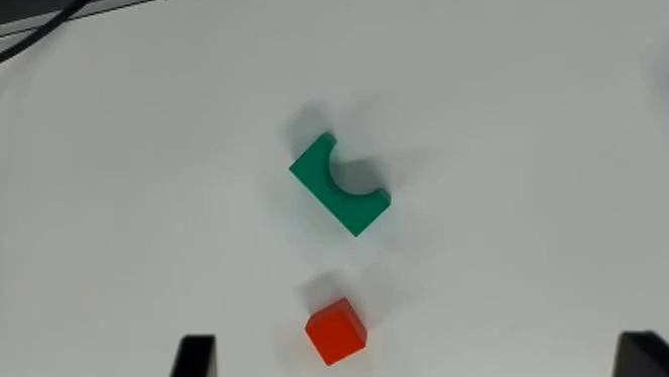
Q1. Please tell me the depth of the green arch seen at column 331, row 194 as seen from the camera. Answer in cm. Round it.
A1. About 46 cm from the camera.

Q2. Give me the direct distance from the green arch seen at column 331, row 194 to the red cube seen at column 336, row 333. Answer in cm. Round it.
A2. Looks like 9 cm.

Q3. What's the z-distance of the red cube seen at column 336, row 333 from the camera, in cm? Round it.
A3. I'd say 47 cm.

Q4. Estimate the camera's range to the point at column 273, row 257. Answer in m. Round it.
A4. Maybe 0.49 m.

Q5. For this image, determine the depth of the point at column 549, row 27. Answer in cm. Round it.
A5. About 45 cm.

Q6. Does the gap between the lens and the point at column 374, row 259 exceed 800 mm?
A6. No.

